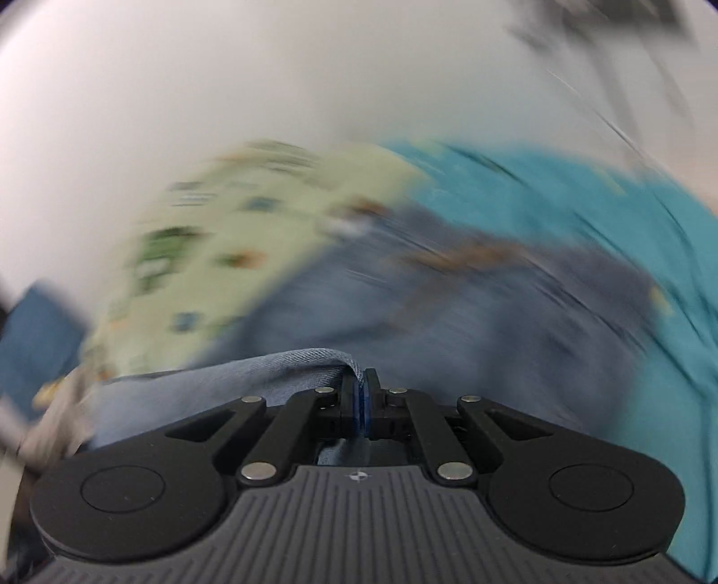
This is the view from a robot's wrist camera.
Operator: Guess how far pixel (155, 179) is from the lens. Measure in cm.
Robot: 95.6 centimetres
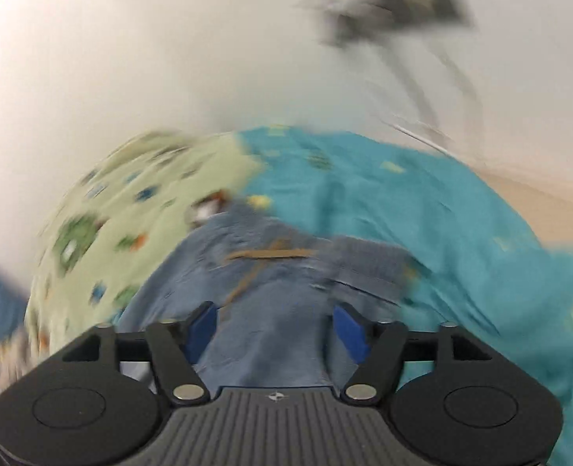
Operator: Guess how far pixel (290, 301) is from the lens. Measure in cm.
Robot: 27.2 centimetres
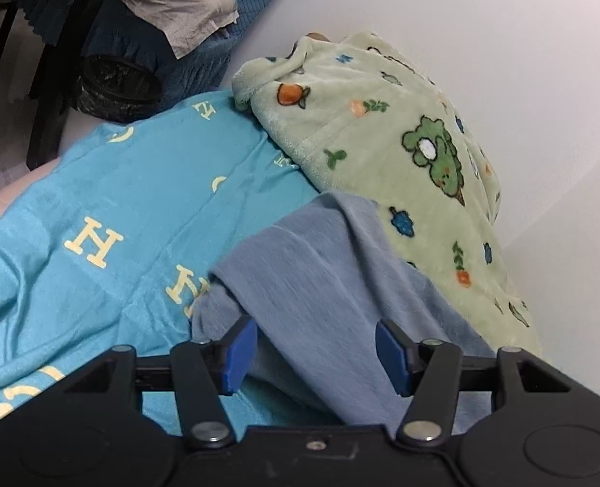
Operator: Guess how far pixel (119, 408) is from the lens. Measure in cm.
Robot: 6.3 centimetres
